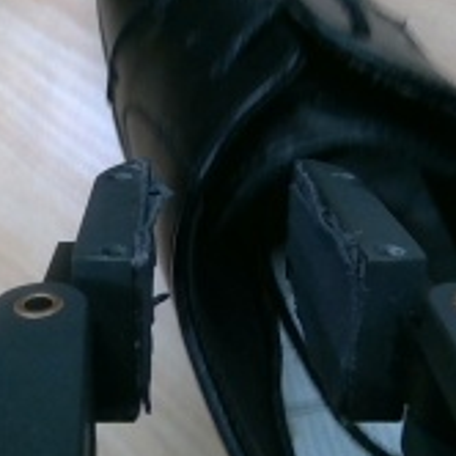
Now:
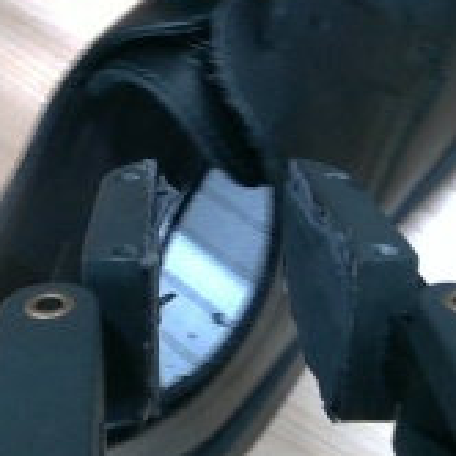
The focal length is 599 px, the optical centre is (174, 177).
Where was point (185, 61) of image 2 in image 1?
moved
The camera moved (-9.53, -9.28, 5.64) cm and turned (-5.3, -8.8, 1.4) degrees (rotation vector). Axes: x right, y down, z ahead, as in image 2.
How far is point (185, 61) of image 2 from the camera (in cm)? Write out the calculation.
Same point in image 1: it moved, so can't triangulate
Estimated depth ≈ 12.1 cm
